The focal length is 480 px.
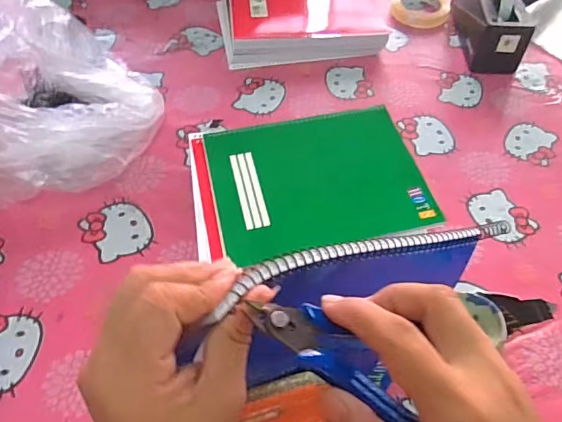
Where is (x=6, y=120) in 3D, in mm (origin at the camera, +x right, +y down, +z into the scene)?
(-321, -108, 588)

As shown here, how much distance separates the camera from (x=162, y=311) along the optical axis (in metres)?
0.207

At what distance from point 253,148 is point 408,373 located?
17.20 inches

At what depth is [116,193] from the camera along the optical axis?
0.622 meters

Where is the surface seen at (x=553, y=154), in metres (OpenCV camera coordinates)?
(0.395, -0.083, 0.661)

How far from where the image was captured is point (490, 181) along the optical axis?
635 millimetres

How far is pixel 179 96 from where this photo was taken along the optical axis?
72.9 cm

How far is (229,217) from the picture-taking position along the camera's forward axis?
54.4 centimetres

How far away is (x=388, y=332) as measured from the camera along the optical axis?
207 millimetres

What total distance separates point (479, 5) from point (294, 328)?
714 millimetres

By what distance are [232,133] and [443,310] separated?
448 mm

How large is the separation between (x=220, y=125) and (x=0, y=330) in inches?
14.08

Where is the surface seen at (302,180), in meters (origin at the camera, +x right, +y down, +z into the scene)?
(0.027, -0.038, 0.581)

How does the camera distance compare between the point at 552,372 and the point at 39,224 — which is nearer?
the point at 552,372

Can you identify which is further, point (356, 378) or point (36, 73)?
point (36, 73)

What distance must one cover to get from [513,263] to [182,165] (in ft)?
1.430

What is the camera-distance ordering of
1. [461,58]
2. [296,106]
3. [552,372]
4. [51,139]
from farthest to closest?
[461,58], [296,106], [51,139], [552,372]

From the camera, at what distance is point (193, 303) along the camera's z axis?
8.53 inches

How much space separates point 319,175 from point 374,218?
8.8cm

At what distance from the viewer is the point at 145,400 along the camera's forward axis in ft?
0.674

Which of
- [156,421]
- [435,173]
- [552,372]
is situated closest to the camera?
[156,421]

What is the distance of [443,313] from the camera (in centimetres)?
21.6
